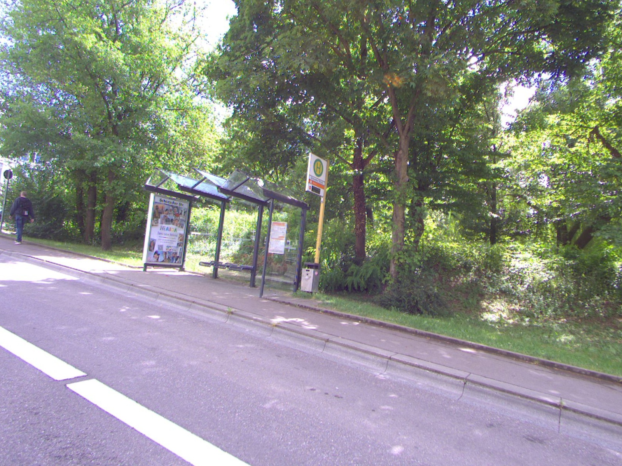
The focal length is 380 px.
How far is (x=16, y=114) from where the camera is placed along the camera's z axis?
47.1 ft

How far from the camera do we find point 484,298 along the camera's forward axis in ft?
36.4

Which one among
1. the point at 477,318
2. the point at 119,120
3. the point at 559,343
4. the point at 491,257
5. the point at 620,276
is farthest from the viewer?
the point at 119,120

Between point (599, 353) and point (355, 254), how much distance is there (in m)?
9.32

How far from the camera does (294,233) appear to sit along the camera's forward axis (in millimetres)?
17182

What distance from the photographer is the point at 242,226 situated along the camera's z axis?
20.0m

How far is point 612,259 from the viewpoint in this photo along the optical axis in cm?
1187

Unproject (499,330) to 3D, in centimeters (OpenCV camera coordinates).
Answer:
(435, 216, 851)

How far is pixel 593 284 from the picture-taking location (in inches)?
425

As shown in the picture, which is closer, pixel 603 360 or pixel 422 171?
pixel 603 360

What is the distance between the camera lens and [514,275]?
12020mm

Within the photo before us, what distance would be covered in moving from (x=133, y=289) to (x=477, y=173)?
30.9 feet

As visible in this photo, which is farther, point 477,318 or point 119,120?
point 119,120

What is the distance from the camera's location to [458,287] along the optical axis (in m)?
11.8

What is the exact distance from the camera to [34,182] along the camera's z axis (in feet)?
68.1

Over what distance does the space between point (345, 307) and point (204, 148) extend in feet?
54.6

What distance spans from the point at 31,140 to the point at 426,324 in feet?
46.0

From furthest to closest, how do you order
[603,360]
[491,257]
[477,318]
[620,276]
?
1. [491,257]
2. [620,276]
3. [477,318]
4. [603,360]

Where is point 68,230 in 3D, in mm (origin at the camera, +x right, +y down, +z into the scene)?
(-12144, -120, 20063)

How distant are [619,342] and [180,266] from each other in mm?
11869

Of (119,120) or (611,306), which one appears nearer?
(611,306)

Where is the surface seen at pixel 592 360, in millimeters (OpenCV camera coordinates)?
(4613, 2013, 5967)

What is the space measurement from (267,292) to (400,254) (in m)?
3.66
